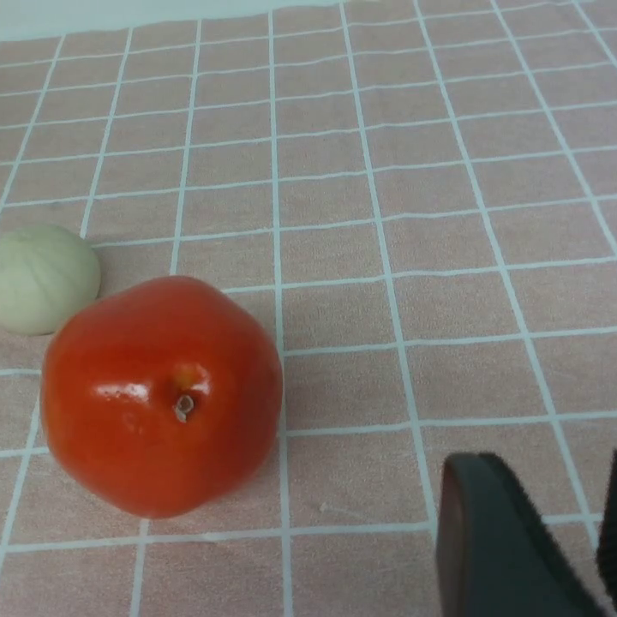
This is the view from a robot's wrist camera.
(1) What does the red fruit at column 164, row 382 measure across? (Unit: inches) Tell me briefly.
Solution: Approximately 3 inches.
